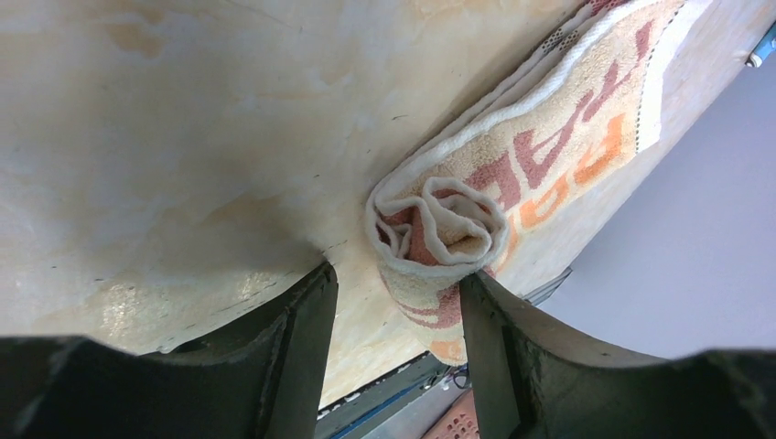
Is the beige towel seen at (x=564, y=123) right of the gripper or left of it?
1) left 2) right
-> 2
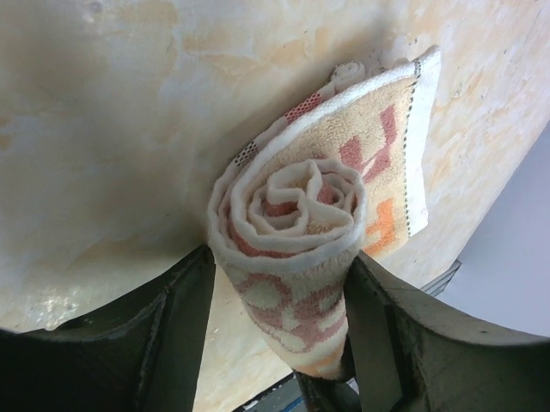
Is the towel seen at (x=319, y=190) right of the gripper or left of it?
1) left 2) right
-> 2
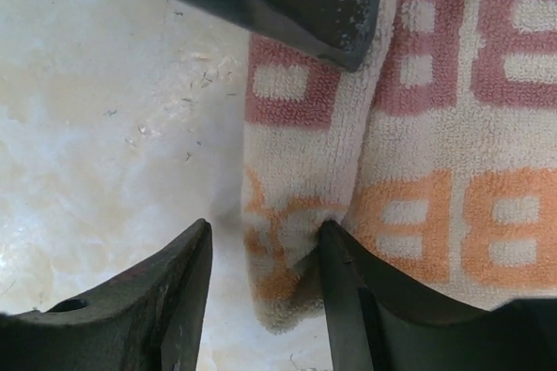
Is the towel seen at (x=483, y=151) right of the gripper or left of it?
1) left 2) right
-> 2
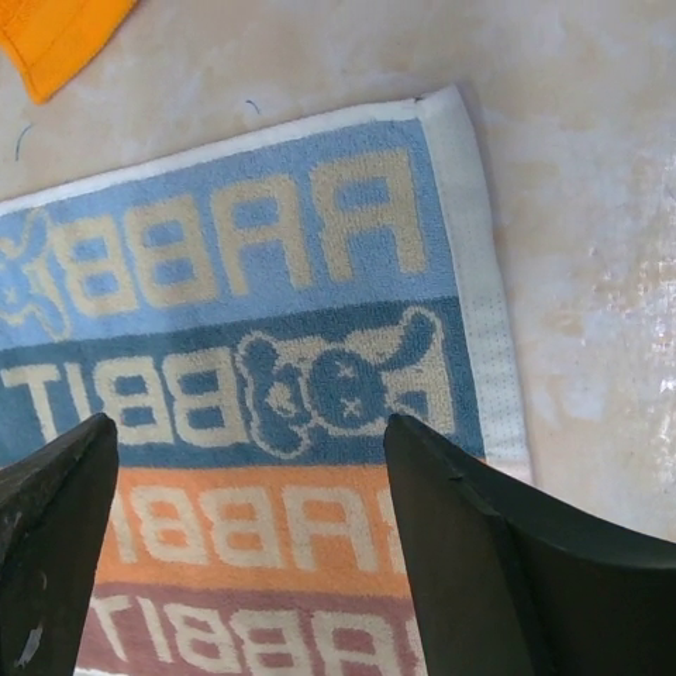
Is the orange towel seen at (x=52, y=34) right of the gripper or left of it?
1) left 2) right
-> 1
